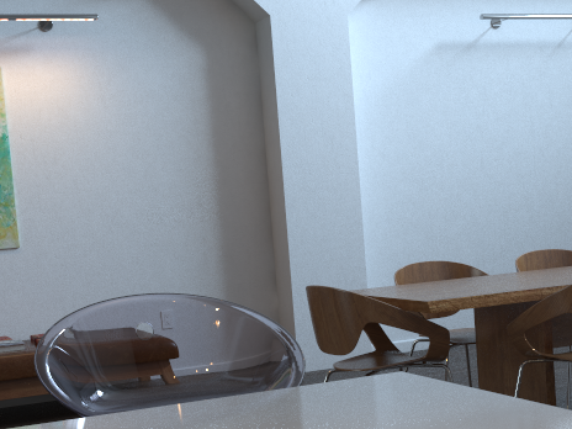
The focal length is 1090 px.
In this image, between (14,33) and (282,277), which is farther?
(282,277)

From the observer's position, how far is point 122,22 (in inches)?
305

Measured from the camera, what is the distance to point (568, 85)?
358 inches

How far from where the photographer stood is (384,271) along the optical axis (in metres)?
8.44

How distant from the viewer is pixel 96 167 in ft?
25.1

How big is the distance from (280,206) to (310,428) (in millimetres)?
6375

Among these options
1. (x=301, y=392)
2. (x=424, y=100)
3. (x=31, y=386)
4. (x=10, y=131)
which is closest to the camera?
(x=301, y=392)

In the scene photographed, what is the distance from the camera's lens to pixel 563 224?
9067 mm

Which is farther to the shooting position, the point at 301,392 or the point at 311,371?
the point at 311,371

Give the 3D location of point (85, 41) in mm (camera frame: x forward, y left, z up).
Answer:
(7639, 1363, 1173)

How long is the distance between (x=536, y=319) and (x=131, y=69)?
13.5 ft

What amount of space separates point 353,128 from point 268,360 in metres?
5.86

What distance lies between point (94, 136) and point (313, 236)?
169 centimetres

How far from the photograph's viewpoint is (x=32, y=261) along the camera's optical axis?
294 inches

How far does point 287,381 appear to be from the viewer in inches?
83.6

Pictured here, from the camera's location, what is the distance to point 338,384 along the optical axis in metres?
1.92

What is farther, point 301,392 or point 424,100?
point 424,100

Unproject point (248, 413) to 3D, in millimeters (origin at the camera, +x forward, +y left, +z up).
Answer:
(1705, 59, -313)

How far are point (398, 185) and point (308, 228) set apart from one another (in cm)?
99

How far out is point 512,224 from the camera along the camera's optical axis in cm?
888

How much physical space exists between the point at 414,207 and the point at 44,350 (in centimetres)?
659

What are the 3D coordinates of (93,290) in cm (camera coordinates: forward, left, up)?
(760, 133, -53)

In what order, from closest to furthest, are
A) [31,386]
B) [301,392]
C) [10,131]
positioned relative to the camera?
1. [301,392]
2. [31,386]
3. [10,131]
